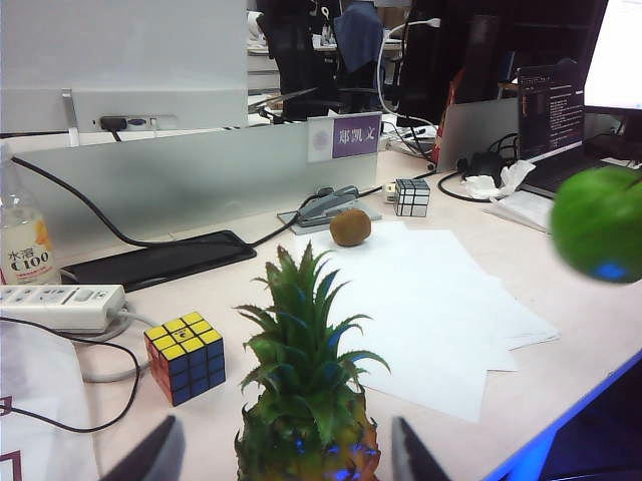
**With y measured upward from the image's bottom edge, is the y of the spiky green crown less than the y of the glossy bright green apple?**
yes

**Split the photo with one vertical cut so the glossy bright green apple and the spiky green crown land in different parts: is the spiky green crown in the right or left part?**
left

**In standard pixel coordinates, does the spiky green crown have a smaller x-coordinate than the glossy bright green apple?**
yes

